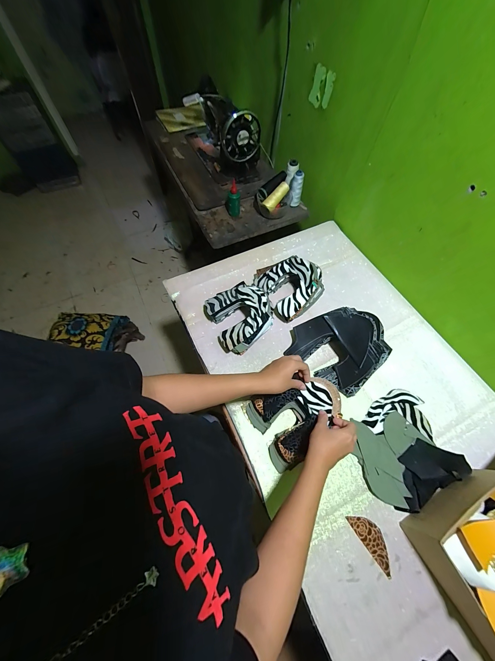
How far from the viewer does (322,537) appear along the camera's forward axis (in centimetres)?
45.6

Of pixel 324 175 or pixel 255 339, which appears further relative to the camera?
pixel 324 175

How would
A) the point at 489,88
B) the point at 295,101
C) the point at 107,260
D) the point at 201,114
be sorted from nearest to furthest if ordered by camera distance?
the point at 489,88 → the point at 295,101 → the point at 201,114 → the point at 107,260

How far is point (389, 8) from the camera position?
475mm

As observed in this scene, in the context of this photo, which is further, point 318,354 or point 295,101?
point 295,101

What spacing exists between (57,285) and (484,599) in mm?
2042

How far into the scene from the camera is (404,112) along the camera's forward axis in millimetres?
531

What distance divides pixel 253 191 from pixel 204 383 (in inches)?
30.41

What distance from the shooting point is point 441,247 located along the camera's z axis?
56.6 centimetres

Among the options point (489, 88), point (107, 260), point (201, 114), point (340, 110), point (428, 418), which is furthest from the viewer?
point (107, 260)

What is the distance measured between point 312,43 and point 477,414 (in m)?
1.019

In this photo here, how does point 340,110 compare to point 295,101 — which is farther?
point 295,101

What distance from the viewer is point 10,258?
5.232ft

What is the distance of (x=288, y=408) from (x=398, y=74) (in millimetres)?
755

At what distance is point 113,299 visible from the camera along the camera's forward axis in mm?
1507

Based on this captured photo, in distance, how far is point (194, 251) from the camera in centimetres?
170.0

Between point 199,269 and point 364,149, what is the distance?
563 mm

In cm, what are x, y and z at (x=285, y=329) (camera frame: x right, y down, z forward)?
(10.4, -0.4, 65.8)

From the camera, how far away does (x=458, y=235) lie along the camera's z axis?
0.521m

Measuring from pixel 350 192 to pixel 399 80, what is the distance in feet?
0.879

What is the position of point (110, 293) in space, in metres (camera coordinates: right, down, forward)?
(-0.865, -0.231, 1.524)

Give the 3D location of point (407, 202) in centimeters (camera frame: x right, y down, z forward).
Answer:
(39.8, -31.7, 59.7)

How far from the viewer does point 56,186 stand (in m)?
1.825
